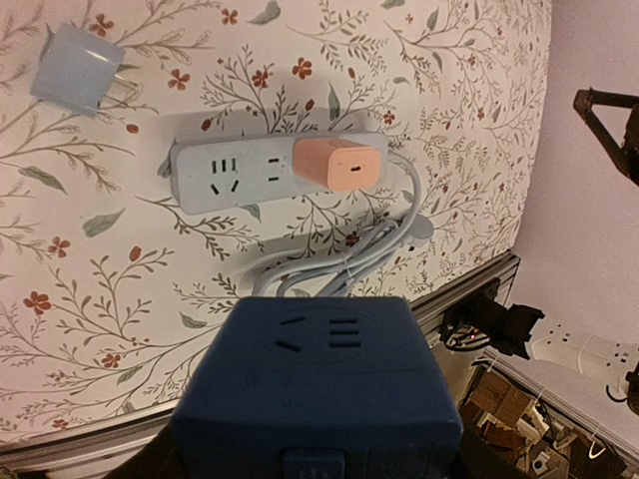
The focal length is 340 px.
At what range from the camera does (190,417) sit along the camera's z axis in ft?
0.185

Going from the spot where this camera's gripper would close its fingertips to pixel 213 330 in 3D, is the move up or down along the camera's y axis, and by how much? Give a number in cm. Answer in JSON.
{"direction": "down", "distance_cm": 3.0}

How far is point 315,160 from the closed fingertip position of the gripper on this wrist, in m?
0.151

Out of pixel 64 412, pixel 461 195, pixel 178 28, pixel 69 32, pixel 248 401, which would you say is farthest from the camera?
pixel 461 195

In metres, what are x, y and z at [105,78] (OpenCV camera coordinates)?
(-0.110, -0.081, 0.141)

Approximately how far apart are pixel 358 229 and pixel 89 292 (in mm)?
245

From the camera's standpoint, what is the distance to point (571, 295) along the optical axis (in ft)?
1.992

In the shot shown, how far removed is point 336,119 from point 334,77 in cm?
3.5

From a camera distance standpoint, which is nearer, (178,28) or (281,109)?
(178,28)

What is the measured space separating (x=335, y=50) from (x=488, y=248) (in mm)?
458

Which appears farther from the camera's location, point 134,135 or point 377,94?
point 377,94

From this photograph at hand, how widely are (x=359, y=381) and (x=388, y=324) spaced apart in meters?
0.025

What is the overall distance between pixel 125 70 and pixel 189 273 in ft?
0.494

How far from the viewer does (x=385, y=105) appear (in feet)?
0.969

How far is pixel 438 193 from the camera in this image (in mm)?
394

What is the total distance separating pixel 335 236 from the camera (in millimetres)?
318

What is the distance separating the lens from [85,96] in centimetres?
13.9

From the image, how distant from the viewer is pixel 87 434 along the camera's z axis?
0.229m

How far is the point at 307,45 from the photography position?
0.228 metres

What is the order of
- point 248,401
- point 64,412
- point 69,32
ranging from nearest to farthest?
1. point 248,401
2. point 69,32
3. point 64,412

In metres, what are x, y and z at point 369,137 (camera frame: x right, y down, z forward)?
(0.043, -0.077, 0.262)

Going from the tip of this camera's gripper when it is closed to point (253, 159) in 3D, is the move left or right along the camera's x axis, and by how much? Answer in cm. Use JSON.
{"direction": "left", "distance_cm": 4.1}

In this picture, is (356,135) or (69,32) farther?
(356,135)

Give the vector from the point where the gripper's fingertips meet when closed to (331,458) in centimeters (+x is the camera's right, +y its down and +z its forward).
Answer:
(0.3, -1.0, -3.7)

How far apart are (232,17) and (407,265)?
1.087ft

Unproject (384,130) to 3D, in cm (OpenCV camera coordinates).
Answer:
(6.4, -9.7, 30.5)

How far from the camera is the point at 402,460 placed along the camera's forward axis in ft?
0.186
